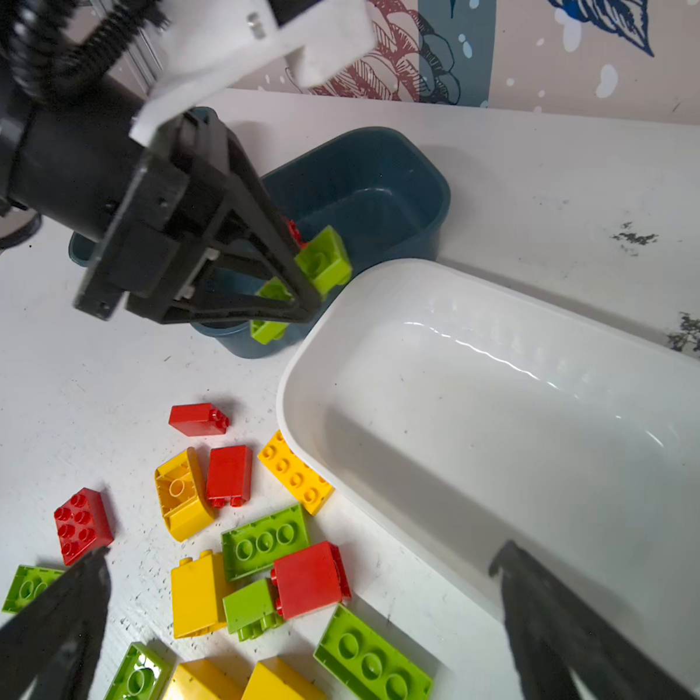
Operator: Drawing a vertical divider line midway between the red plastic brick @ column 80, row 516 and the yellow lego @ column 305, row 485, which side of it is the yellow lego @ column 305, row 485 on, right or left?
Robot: right
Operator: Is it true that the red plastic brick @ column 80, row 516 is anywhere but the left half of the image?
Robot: no
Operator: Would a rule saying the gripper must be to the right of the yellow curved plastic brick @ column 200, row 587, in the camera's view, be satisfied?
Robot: yes
